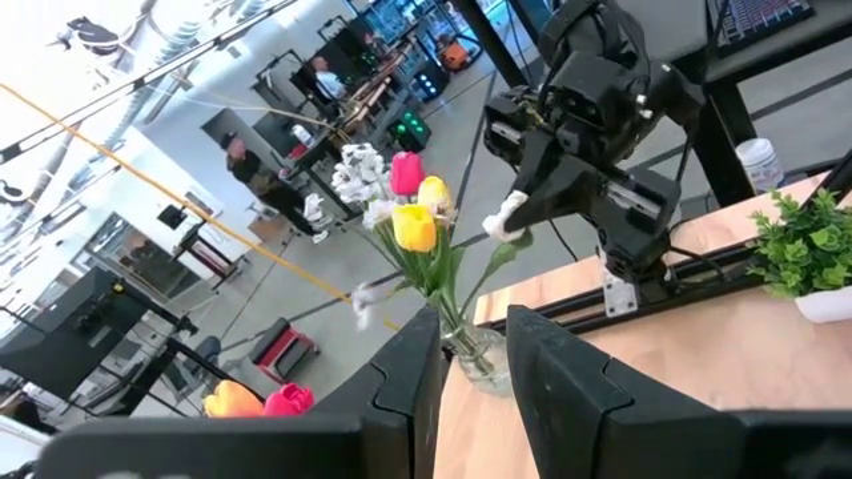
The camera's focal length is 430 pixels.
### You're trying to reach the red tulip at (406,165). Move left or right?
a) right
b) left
b

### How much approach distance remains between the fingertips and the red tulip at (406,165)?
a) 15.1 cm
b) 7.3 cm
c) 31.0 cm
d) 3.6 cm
c

